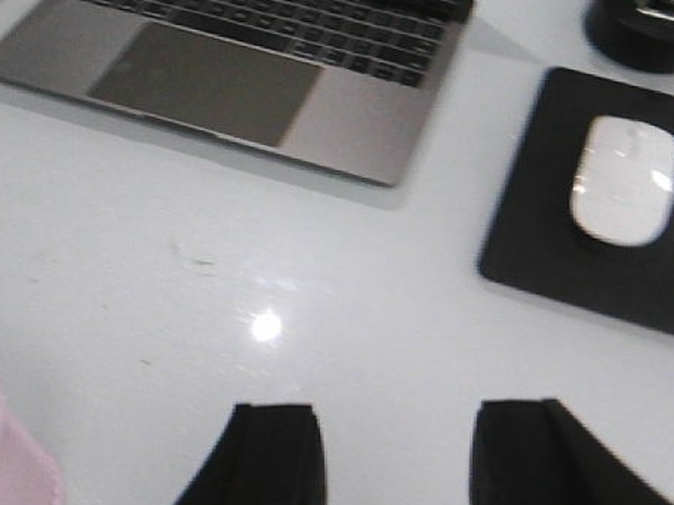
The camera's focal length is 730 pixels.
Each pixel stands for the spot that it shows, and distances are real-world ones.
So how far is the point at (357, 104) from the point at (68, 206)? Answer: About 19.6 centimetres
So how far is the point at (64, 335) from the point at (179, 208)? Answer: About 10.2 centimetres
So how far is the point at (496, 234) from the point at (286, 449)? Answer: About 36.7 centimetres
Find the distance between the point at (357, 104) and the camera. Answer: About 50.1 centimetres
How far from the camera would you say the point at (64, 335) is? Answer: About 40.4 centimetres
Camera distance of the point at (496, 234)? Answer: About 44.8 centimetres
